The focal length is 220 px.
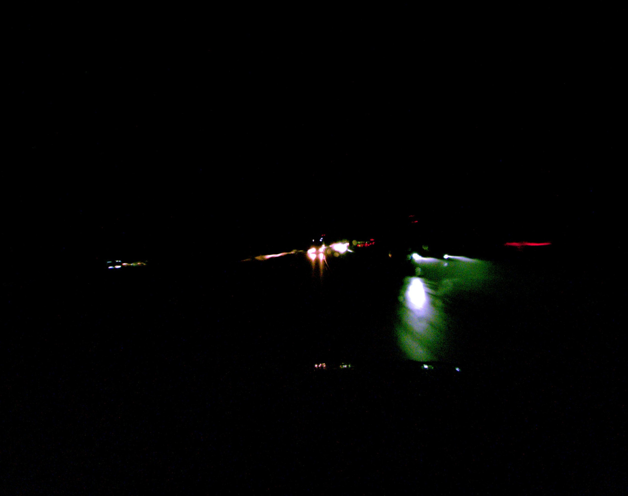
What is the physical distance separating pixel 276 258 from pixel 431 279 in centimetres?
2687

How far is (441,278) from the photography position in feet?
35.7

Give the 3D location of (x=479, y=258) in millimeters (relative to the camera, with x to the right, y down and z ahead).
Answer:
(9889, 456, 13280)

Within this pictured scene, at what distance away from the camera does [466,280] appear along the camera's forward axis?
10.1m

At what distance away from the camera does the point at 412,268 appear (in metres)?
14.8

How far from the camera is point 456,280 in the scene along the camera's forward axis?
1029 cm

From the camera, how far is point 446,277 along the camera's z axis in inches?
433

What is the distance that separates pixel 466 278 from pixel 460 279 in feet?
2.84

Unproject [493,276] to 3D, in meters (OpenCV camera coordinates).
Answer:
(8.98, 1.32, 11.11)

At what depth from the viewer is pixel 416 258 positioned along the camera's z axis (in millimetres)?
14771

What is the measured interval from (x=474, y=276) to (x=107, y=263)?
3401cm

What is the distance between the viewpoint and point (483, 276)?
1134cm

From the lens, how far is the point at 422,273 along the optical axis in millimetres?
13126

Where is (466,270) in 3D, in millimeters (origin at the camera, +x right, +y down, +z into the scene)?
(9767, 1324, 14294)

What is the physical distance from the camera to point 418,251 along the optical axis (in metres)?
15.5
